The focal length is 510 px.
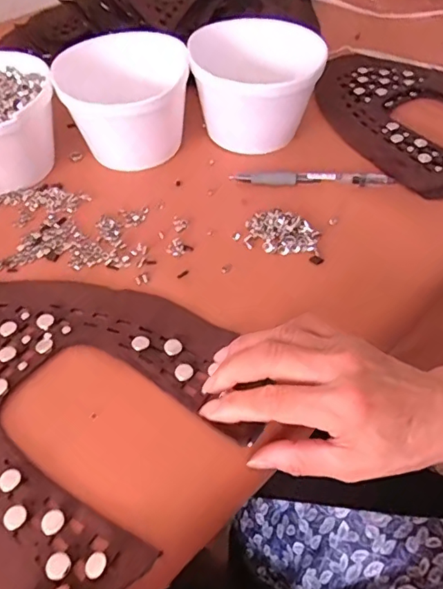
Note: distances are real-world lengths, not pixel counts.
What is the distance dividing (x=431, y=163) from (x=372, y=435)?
292mm

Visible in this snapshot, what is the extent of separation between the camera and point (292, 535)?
462 mm

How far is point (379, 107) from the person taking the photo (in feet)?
1.71

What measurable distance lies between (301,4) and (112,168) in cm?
36.4

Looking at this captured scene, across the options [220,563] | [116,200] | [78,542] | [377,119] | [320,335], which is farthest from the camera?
[220,563]

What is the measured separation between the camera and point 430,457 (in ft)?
0.91

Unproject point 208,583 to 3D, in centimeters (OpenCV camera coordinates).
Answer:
(-1.8, 40.0, 69.7)

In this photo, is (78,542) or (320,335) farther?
(320,335)

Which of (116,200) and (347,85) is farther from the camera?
(347,85)

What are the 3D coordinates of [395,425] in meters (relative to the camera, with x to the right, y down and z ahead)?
(0.091, 0.068, 0.266)

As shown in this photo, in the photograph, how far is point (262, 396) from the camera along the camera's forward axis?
0.910 feet

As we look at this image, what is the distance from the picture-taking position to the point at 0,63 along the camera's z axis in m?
0.47

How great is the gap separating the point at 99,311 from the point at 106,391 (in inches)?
2.82

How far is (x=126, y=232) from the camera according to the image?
429 millimetres

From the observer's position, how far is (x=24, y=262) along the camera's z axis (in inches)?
15.99

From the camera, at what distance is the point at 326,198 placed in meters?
0.44

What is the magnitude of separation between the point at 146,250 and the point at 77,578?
240 mm

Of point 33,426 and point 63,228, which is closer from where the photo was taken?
point 33,426

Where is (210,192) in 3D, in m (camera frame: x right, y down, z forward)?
(-0.010, -0.092, 0.461)

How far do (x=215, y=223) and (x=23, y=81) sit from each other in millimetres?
222

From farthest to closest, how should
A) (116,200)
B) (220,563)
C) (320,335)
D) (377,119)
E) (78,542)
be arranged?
(220,563) → (377,119) → (116,200) → (320,335) → (78,542)

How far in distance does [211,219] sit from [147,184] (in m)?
0.08

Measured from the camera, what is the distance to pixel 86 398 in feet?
1.05
